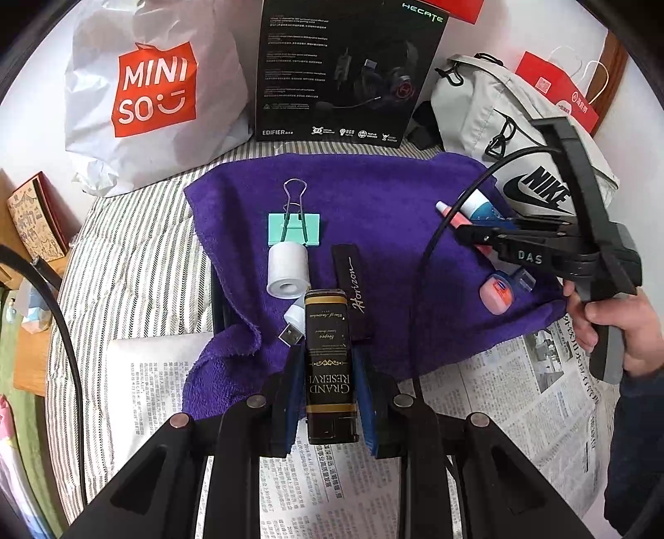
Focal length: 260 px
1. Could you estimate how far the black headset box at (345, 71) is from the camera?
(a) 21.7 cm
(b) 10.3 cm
a
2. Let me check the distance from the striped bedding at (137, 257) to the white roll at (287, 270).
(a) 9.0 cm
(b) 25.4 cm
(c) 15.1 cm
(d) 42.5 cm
c
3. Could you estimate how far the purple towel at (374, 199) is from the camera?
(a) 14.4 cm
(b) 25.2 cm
b
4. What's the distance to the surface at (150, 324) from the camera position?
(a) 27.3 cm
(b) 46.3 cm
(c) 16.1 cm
c
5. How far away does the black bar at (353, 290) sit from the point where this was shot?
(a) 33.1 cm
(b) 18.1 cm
b
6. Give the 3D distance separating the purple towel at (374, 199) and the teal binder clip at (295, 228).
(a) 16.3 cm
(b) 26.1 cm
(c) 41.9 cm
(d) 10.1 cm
d
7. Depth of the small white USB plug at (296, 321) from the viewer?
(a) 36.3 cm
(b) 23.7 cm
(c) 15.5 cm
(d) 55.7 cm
c
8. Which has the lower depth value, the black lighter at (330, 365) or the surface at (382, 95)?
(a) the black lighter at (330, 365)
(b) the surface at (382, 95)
a
